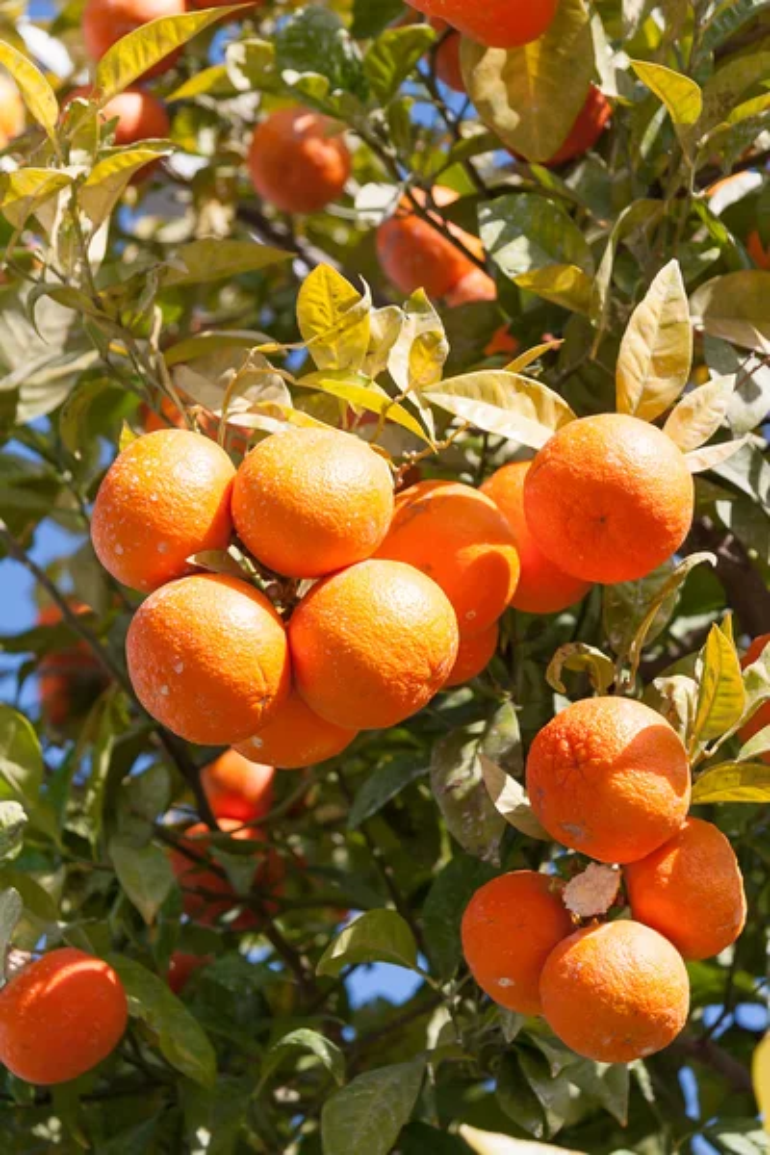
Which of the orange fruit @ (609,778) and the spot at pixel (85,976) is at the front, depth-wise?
the orange fruit @ (609,778)

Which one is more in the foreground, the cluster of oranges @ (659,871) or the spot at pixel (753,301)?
the cluster of oranges @ (659,871)

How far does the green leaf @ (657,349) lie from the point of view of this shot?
113.1cm

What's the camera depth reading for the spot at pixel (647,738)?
104.3cm

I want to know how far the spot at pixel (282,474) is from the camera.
102.9cm

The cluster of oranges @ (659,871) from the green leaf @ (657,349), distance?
25.0cm

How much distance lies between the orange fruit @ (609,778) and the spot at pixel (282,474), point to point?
19.3cm

